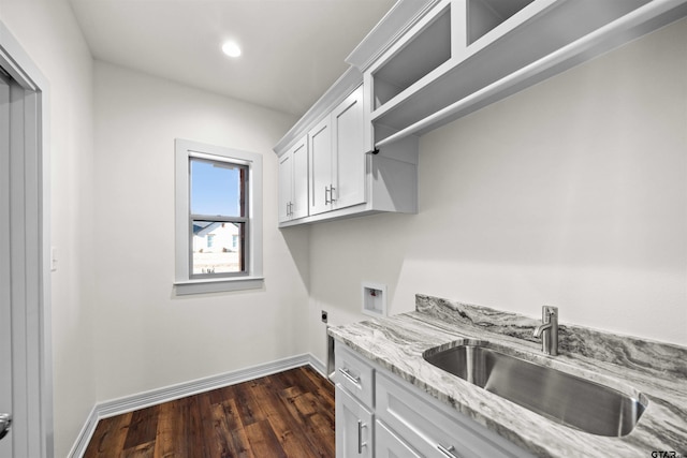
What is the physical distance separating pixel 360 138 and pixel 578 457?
151 centimetres

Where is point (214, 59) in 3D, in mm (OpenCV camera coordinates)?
(-995, -1305, 2164)

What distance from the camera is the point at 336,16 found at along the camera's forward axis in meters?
1.74

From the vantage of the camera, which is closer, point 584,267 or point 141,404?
point 584,267

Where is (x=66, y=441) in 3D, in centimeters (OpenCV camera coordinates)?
(-157, 120, 159)

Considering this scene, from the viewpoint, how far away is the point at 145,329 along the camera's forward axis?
232cm

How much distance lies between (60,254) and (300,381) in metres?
2.08

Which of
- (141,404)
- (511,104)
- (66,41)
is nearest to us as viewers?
(511,104)

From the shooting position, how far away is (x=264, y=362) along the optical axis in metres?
2.83

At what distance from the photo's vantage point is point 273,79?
2.43 metres

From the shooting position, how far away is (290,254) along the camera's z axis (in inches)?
119

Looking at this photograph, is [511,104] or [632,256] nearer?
[632,256]

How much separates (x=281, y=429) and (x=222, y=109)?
2741 millimetres

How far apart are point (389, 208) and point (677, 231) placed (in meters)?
1.10

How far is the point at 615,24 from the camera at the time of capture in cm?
71

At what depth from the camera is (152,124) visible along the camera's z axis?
2379mm

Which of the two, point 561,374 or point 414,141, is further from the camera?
point 414,141

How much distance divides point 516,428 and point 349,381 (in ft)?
2.51

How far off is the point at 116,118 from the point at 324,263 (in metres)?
2.11

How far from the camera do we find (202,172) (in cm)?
269

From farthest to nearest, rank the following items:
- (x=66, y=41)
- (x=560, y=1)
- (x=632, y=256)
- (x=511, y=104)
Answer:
1. (x=66, y=41)
2. (x=511, y=104)
3. (x=632, y=256)
4. (x=560, y=1)

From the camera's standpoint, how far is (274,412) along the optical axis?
219cm

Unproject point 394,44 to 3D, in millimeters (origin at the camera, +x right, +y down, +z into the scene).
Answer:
(245, -885, 1349)
